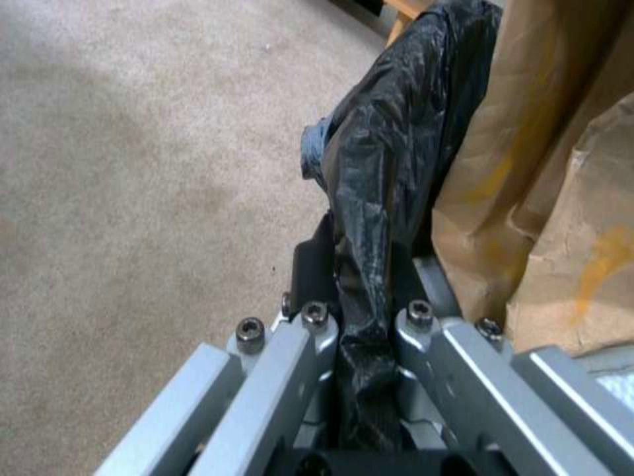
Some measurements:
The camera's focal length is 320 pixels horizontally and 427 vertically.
What's the 3D distance point [216, 114] to point [0, 74]? Use a full sentence.

The segment joining point [216, 114] and point [0, 74] has a length of 388 mm.

What's the 3D distance point [450, 165] to point [211, 99]? Use a full sentence.

The segment joining point [450, 165] and point [211, 99] has a length of 702 mm.

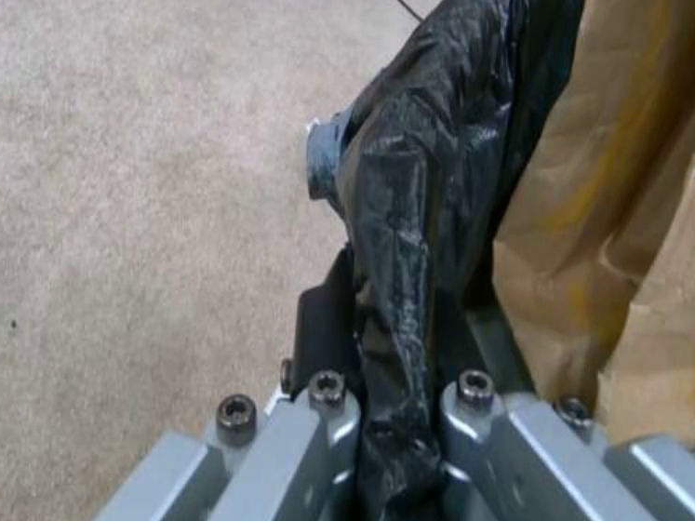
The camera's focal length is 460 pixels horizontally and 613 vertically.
What's the 3D distance point [626, 239] to the black liner at [423, 180]? Use a full sentence.

The segment joining point [626, 239] and the black liner at [423, 180] has a length of 107 mm.

What's the 3D distance point [19, 7] to point [469, 18]? Use a full sentence.

The segment joining point [19, 7] and point [469, 18] has a length of 854 mm.

